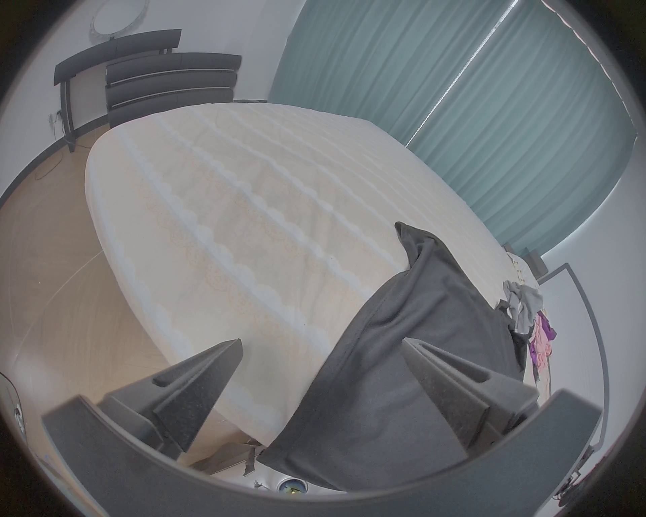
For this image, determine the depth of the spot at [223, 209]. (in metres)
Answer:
about 0.171 meters
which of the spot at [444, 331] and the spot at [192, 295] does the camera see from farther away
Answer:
the spot at [444, 331]
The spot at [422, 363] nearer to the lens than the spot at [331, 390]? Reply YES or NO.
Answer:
YES
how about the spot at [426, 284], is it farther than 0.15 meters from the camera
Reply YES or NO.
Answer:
YES
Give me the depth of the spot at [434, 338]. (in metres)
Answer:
about 0.196 meters
